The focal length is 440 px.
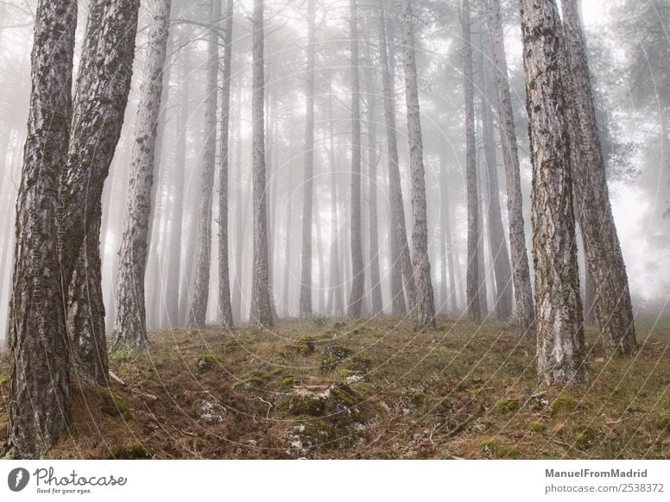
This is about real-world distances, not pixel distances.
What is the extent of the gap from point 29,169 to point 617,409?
666cm

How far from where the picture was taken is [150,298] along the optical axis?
25.6 m

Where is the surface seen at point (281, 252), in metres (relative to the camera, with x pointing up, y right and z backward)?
(-0.16, -6.33, -52.64)

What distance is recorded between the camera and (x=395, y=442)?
16.5 ft

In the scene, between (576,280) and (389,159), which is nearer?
(576,280)

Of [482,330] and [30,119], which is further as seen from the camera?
[482,330]

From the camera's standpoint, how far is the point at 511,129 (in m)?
11.9

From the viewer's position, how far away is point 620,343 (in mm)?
7526

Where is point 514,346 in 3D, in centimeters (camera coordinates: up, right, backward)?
(-200, 376, -925)

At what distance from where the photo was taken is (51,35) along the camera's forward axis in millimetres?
4294

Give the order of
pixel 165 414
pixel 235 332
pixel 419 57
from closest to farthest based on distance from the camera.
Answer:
pixel 165 414 → pixel 235 332 → pixel 419 57

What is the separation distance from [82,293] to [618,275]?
8689 millimetres

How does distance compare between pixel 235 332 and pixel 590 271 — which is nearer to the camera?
pixel 590 271

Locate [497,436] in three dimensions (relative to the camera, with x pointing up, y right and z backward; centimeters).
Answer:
(-198, 174, -473)

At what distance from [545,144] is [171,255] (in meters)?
18.6

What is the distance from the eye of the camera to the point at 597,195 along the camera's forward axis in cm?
827

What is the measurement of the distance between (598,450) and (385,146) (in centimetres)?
2794

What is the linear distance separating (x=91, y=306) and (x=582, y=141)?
28.9 feet

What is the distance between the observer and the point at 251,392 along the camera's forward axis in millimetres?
6291

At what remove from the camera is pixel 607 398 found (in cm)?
529

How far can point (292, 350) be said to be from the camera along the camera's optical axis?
327 inches

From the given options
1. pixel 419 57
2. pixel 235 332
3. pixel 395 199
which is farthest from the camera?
pixel 419 57

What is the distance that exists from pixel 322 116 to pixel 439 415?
26041mm
